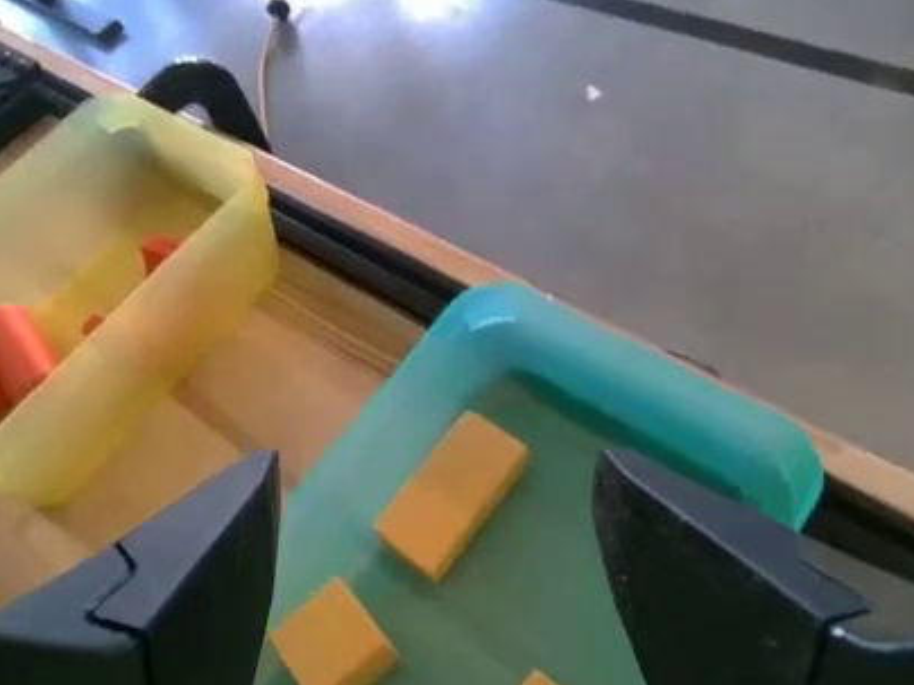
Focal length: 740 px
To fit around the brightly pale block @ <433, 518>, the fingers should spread 3.1 centimetres.
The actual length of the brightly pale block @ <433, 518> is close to 6.2 centimetres.
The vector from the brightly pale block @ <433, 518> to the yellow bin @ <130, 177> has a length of 26.6 centimetres.
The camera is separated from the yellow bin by 41.4 centimetres.
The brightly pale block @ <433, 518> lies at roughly 27.6 centimetres from the camera.
